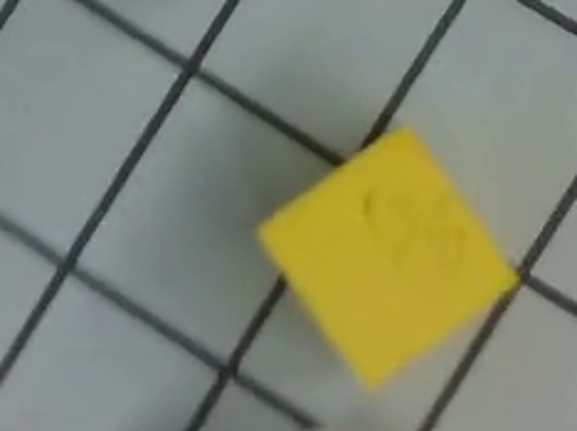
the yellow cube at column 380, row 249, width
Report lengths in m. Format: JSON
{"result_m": 0.036}
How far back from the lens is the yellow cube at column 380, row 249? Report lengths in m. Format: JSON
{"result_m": 0.283}
